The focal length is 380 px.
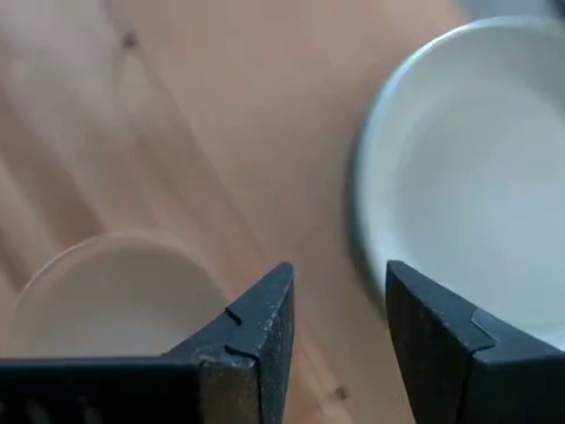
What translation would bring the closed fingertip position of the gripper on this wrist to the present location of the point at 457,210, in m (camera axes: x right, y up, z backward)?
(0.077, 0.020, -0.093)

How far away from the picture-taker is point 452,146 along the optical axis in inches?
8.04

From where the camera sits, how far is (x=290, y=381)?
0.35 metres

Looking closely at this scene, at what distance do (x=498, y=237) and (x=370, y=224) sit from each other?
83 millimetres

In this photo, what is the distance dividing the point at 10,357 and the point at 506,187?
39.8 cm

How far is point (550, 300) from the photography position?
0.20m

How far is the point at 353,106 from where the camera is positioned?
0.39m

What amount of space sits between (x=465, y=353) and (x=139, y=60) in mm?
388

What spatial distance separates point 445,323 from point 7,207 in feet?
1.26

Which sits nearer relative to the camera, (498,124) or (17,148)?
(498,124)

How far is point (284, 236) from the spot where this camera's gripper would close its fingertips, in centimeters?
25.9

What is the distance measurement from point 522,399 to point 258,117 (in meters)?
0.35

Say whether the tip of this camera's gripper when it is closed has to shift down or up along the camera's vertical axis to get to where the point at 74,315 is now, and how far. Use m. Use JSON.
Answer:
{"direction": "down", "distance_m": 0.070}

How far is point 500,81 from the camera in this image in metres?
0.21

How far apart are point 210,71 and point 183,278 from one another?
20.0cm

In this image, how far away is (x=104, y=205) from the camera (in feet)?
1.16

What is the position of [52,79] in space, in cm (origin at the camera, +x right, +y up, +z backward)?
(-20.9, 12.1, -35.9)

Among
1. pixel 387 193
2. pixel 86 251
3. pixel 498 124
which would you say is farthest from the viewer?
pixel 86 251

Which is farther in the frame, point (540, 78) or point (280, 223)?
point (280, 223)

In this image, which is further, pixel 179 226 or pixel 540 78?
pixel 179 226

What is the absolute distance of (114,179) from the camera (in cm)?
35.6

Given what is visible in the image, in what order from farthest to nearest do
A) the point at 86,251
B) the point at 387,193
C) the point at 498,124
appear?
the point at 86,251
the point at 498,124
the point at 387,193

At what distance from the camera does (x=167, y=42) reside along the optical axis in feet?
1.23

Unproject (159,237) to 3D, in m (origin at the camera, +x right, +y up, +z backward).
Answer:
(-0.111, -0.023, -0.354)

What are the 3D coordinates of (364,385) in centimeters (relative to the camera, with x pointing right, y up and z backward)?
(7.8, -16.6, -35.9)

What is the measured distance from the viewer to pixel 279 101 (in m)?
0.38

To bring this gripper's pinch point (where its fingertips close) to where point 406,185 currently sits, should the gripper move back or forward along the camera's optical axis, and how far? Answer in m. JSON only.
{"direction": "forward", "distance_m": 0.087}
